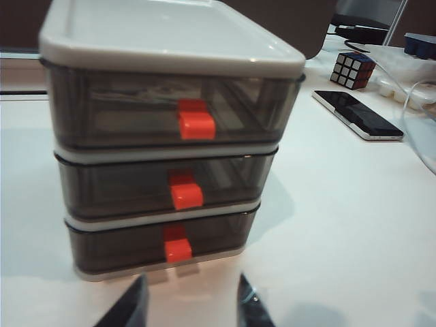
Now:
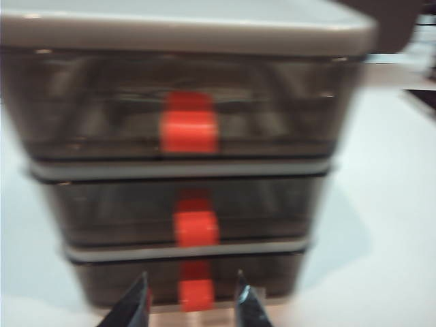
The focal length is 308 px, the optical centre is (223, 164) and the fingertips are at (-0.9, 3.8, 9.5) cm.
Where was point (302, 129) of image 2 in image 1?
[258, 123]
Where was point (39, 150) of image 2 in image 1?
[72, 141]
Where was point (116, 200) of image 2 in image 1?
[115, 180]
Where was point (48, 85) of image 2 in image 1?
[82, 93]
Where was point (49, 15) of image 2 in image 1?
[87, 47]
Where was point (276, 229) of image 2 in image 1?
[237, 195]
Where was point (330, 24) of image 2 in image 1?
[283, 58]
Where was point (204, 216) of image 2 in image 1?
[193, 187]
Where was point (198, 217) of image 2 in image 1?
[189, 188]
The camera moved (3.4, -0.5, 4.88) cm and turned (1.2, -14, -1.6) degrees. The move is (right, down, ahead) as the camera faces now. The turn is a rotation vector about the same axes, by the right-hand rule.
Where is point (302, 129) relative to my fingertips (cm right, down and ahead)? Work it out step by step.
In image 1: (258, 123)
Lens distortion: small
Without the rotation = (258, 123) rotated by (-1.2, 14, 1.6) degrees = (339, 129)
Parallax in x = 339 − 302 = 37 px
Pixels from centre = 339 − 223 = 116 px
Depth = (focal length × move right − pixels from centre × move ahead) / parallax = (308 × 3.4 − 116 × 4.88) / 37 = (1047.2 − 566.08) / 37 = 481.12 / 37 = 13.0 cm
Right of the camera = (x − centre x) × depth / focal length = (302 − 223) × 13.0 / 308 = 3.3 cm
Down from the camera = (y − centre y) × depth / focal length = (129 − 164) × 13.0 / 308 = -1.5 cm
Offset = (right, down, depth) − fingertips = (3.3, -1.5, 13.0) − (-0.9, 3.8, 9.5) = (4.2, -5.3, 3.5) cm
Would closing now pinch that exact spot? no
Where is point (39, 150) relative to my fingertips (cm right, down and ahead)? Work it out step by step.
In image 1: (72, 141)
Lens distortion: small
Without the rotation = (72, 141) rotated by (-1.2, 14, 1.6) degrees = (158, 146)
Parallax in x = 158 − 39 = 119 px
Pixels from centre = 158 − 223 = -65 px
Depth = (focal length × move right − pixels from centre × move ahead) / parallax = (308 × 3.4 − (-65) × 4.88) / 119 = (1047.2 − (-317.2)) / 119 = 1364.4 / 119 = 11.5 cm
Right of the camera = (x − centre x) × depth / focal length = (39 − 223) × 11.5 / 308 = -6.9 cm
Down from the camera = (y − centre y) × depth / focal length = (150 − 164) × 11.5 / 308 = -0.5 cm
Offset = (right, down, depth) − fingertips = (-6.9, -0.5, 11.5) − (-0.9, 3.8, 9.5) = (-6.0, -4.3, 2.0) cm
Would closing now pinch that exact spot? no
